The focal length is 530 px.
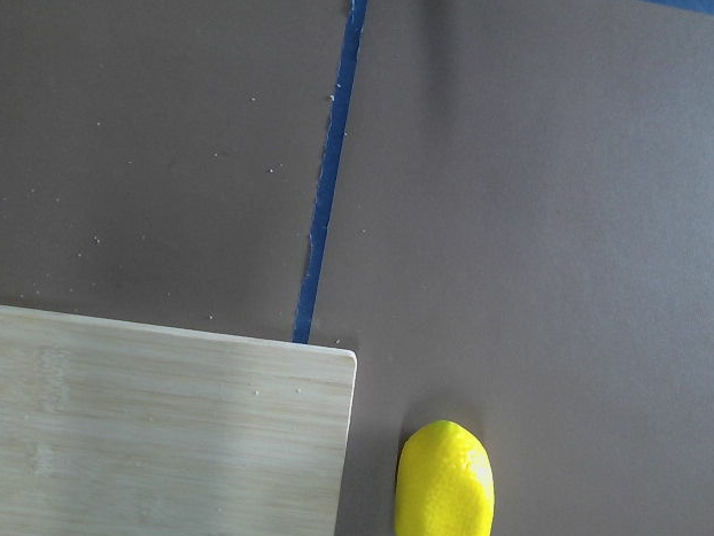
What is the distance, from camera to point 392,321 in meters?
0.327

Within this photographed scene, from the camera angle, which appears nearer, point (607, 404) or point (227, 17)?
point (227, 17)

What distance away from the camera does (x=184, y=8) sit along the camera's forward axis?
1.025 ft

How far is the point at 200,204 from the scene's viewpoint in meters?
0.320

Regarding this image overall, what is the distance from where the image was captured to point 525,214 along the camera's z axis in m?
0.326

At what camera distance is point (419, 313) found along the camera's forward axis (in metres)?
0.328

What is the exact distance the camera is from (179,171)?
318 mm

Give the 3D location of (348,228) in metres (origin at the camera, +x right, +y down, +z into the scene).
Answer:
(-0.005, -0.024, 0.323)

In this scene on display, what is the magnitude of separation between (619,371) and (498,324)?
3.25 inches

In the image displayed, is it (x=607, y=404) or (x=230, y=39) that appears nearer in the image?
(x=230, y=39)

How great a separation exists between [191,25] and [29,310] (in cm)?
19.4

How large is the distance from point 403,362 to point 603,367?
0.413ft

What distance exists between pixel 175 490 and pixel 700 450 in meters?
0.330

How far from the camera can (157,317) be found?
32.2cm

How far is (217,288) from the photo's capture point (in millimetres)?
323

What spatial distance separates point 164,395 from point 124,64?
0.198 meters

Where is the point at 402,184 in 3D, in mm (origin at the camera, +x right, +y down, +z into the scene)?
(28, -51, 322)

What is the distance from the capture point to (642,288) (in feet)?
1.088

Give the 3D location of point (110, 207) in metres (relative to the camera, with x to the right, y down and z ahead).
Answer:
(-0.148, -0.037, 0.318)

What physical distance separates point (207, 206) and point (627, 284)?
26.3 cm
